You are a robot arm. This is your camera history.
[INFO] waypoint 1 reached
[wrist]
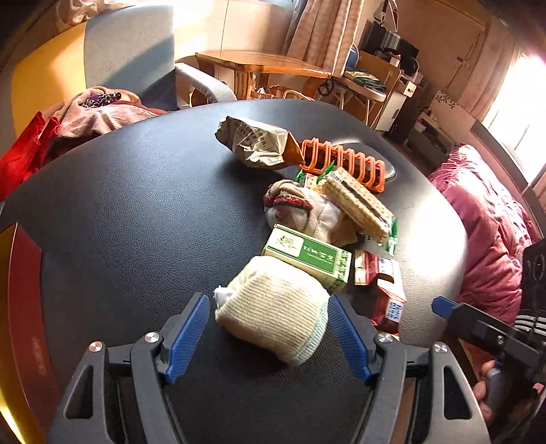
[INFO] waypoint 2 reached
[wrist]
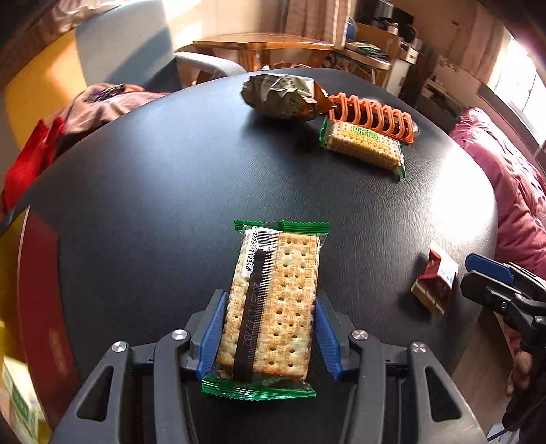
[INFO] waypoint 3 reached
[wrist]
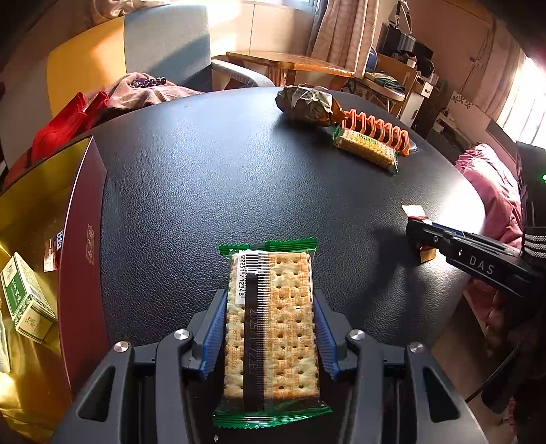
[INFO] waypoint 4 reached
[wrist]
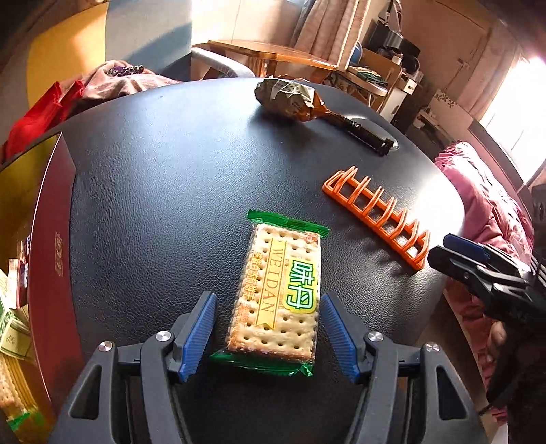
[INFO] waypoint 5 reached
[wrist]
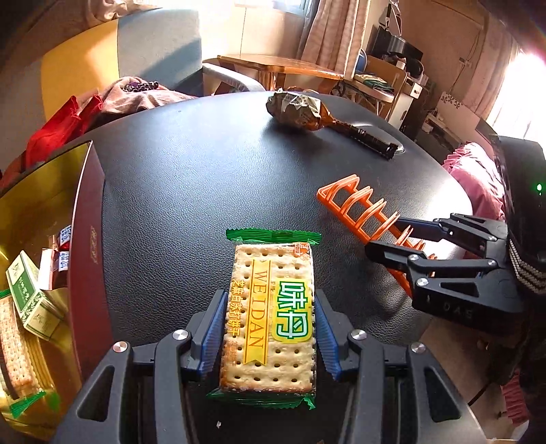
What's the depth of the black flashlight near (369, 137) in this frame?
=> ~0.323 metres
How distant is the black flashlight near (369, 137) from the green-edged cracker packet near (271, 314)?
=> ~0.365 metres
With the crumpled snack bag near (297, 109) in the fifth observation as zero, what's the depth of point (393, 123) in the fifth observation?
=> ~1.319 metres
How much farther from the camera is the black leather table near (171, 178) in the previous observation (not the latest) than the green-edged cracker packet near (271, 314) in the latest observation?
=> 0.074 metres
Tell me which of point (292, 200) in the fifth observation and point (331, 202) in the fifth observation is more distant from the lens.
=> point (292, 200) in the fifth observation
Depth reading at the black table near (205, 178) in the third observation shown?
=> ~0.201 metres
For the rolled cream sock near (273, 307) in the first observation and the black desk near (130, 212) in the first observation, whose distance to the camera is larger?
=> the black desk
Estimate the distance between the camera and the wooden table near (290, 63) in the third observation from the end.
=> ~0.636 metres
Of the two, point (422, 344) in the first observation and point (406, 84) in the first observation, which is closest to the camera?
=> point (422, 344) in the first observation
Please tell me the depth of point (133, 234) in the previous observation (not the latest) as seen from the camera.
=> ~0.141 metres
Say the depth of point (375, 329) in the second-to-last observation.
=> ~0.142 metres
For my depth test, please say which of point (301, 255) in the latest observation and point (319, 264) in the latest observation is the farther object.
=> point (319, 264) in the latest observation
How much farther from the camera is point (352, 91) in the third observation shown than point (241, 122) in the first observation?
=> 1.026 metres
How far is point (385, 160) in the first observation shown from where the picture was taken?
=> ~0.368 metres
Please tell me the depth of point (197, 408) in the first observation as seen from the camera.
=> ~0.111 metres
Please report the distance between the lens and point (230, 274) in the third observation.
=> ~0.116 metres
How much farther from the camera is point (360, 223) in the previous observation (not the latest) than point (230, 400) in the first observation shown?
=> 0.079 metres
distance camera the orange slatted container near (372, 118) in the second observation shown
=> ~0.220 metres
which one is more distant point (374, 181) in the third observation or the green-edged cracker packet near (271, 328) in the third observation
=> point (374, 181) in the third observation
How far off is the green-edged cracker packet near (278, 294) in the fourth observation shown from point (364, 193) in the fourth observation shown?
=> ~0.175 metres
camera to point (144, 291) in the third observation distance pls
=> ~0.130 metres
